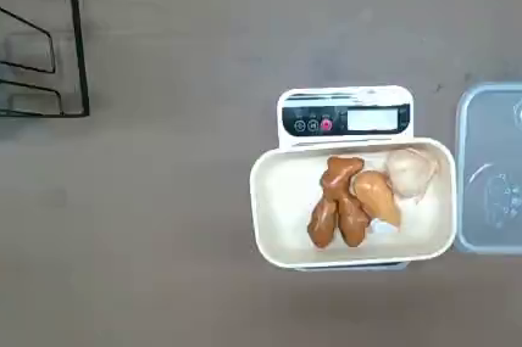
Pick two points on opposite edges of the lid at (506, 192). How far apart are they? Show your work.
Physical size ≈ 19.1 cm
Endpoints: (504, 252), (511, 83)
Apparent size = √((511 - 504)² + (252 - 83)²) = 169 px
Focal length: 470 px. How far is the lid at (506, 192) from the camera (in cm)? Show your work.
Distance = focal length × physical size / apparent size = 470 × 19.1 / 169 = 53.1 cm
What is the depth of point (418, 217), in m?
0.513
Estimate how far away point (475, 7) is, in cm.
50.0
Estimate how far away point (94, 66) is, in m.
0.529
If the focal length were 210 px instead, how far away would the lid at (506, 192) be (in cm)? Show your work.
Distance = focal length × physical size / apparent size = 210 × 19.1 / 169 = 23.7 cm
